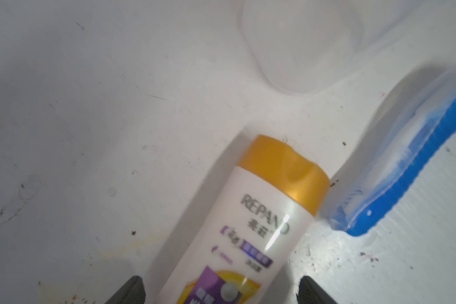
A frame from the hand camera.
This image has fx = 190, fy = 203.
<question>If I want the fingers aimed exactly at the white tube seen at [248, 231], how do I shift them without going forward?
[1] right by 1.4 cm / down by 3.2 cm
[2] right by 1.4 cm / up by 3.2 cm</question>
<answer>[2] right by 1.4 cm / up by 3.2 cm</answer>
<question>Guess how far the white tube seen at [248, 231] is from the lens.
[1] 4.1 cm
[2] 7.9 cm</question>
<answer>[2] 7.9 cm</answer>
